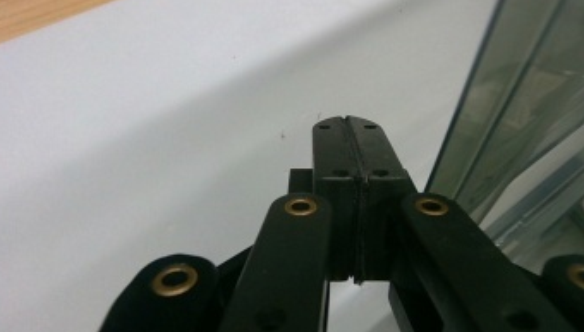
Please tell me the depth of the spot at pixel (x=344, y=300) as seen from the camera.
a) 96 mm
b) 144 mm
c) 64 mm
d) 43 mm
b

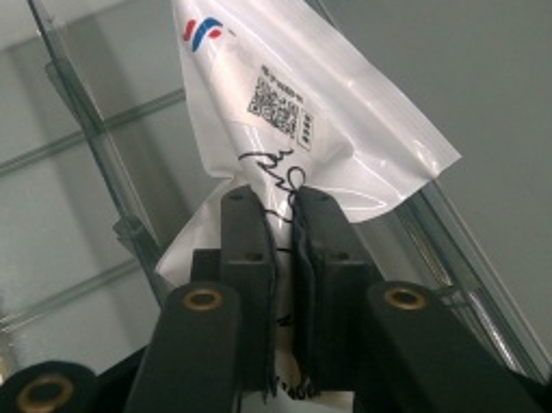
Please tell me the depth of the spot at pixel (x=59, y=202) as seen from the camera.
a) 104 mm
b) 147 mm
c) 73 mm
b

